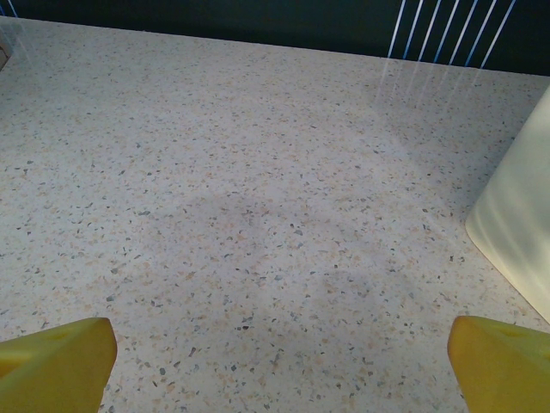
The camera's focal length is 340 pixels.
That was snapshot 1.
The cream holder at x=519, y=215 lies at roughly 17.7cm from the camera.
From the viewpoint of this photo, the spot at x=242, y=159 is 26.0cm away.
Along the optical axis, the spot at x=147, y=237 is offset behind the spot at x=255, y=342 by 4.0cm.
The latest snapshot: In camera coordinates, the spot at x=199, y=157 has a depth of 26.0cm.
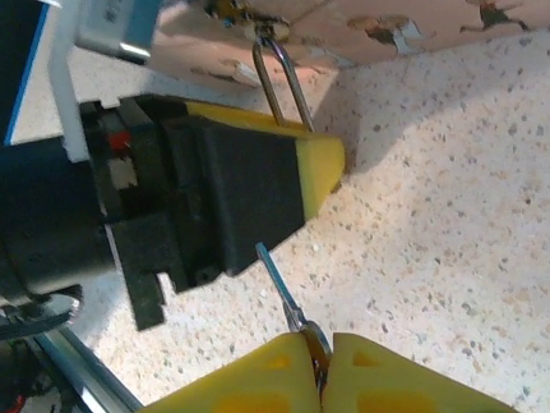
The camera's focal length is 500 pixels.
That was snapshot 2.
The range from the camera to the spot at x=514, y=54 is 17.9cm.
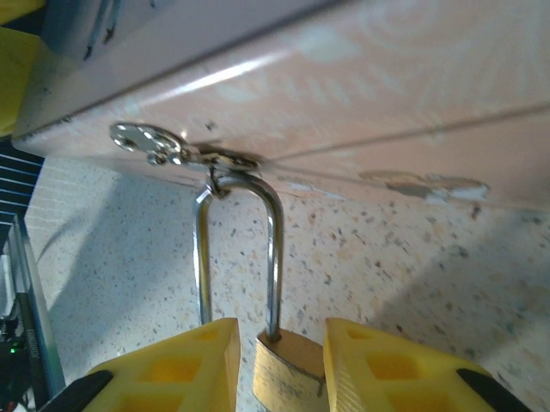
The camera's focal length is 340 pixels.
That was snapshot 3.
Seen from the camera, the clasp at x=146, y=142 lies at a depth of 7.0cm.
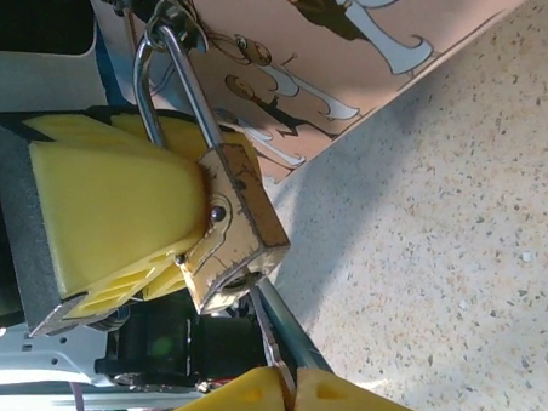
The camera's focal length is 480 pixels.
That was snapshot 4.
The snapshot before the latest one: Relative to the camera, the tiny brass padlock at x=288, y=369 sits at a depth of 9.9cm.
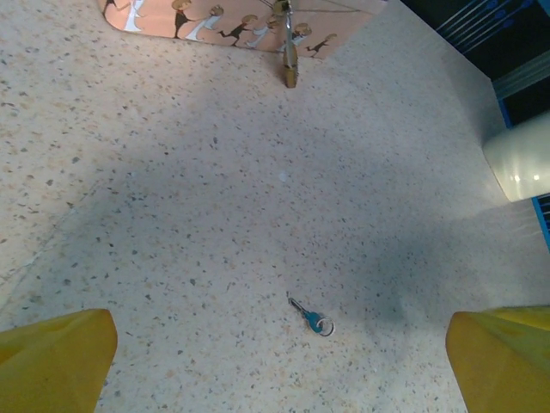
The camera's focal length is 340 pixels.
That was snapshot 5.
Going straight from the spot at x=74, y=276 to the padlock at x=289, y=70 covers 23.7cm.
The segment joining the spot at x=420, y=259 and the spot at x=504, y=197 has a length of 34.1cm.
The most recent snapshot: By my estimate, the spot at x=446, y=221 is 42.6cm from the camera.
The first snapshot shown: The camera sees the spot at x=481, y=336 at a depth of 8.0cm.
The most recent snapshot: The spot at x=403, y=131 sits 43.5cm from the camera.
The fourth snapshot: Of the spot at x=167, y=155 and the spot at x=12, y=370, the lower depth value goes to the spot at x=167, y=155.
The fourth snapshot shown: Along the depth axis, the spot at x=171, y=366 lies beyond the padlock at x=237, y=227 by 32.0cm.
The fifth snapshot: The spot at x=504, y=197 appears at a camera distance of 58.5cm.
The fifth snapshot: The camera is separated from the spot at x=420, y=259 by 36.3cm.
